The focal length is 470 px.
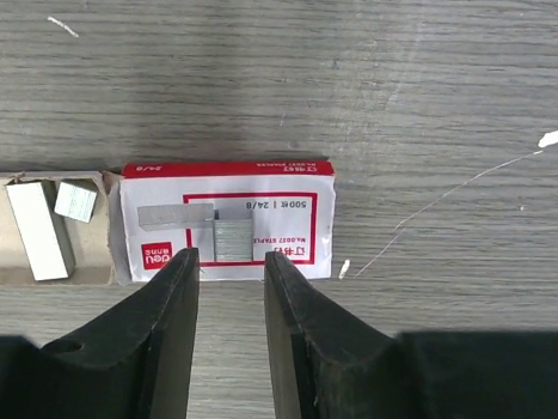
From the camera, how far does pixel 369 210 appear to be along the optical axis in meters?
0.168

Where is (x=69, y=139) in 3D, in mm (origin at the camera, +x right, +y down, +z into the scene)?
(-68, -23, 147)

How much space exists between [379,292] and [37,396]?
0.157 m

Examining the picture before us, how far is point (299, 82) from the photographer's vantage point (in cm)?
14.7

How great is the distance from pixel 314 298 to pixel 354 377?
0.189ft

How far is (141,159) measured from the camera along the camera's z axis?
0.152 meters

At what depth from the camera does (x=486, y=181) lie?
0.167m

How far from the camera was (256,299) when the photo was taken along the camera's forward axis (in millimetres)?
179

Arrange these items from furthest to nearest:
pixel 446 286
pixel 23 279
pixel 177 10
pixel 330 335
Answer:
pixel 446 286, pixel 23 279, pixel 177 10, pixel 330 335

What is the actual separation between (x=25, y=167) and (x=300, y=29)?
100mm

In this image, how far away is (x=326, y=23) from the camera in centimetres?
14.1

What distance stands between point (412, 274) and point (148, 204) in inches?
3.96

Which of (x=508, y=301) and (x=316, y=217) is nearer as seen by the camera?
(x=316, y=217)

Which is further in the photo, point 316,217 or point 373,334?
point 316,217

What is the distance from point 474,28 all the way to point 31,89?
0.451ft

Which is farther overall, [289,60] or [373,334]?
[289,60]

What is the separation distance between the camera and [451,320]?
19.1cm

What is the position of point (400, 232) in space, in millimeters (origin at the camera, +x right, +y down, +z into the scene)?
(43, 8, 172)

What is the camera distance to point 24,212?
148mm

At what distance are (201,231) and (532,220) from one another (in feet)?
0.387

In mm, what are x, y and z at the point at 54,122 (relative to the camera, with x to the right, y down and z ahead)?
(-72, -28, 144)

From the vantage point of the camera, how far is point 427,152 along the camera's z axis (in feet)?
0.528

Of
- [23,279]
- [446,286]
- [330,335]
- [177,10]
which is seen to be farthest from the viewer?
[446,286]
